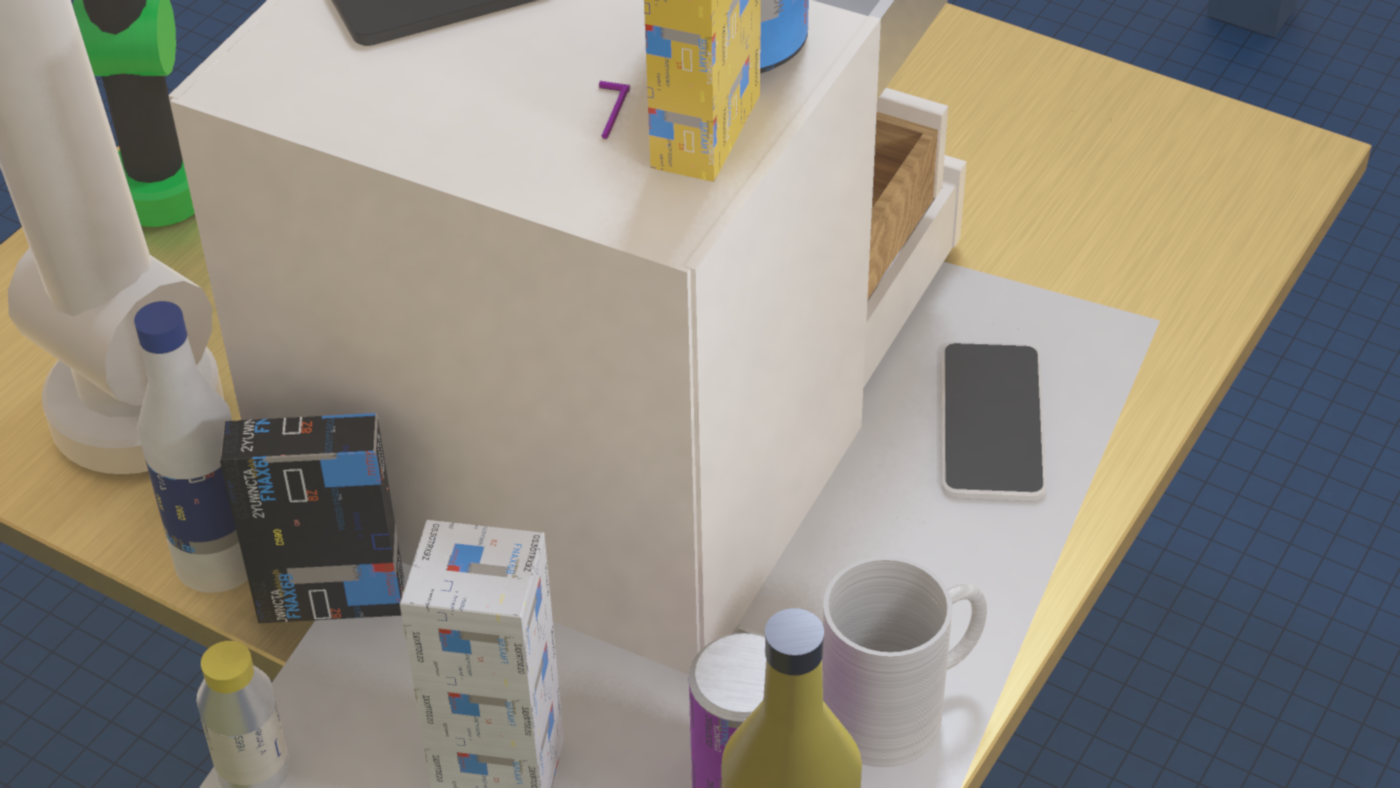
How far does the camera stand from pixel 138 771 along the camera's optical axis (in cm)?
224.7

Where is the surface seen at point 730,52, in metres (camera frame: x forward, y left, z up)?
(1.321, -0.017, 0.190)

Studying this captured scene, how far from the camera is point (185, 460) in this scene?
1.523 meters

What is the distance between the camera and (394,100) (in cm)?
140.9

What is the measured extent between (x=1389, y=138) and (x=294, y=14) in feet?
5.806

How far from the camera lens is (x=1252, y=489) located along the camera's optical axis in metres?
2.474

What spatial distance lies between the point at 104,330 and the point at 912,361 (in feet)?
1.911

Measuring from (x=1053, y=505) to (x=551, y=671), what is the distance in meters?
0.407

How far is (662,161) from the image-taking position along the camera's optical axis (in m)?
1.354

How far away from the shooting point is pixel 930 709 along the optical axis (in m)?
1.484

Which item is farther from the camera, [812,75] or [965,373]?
[965,373]

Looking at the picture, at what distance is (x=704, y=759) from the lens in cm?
143.4

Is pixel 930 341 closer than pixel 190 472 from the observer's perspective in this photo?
No

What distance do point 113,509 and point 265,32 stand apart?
0.399 m

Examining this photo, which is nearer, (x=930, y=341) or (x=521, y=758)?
(x=521, y=758)

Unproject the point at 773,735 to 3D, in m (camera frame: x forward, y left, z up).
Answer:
(1.242, -0.038, -0.179)

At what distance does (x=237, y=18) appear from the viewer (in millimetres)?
3072
